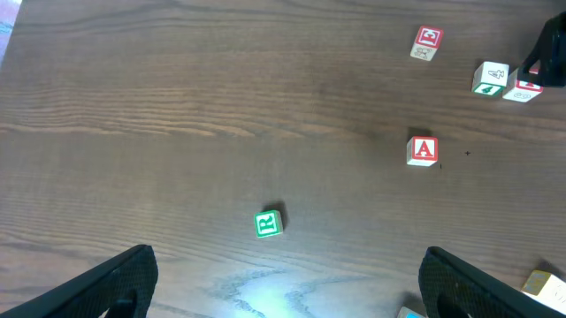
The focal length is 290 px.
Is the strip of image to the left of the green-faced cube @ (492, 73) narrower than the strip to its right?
No
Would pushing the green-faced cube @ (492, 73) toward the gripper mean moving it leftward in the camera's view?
Yes
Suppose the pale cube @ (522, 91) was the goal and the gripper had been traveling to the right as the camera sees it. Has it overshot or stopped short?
Stopped short
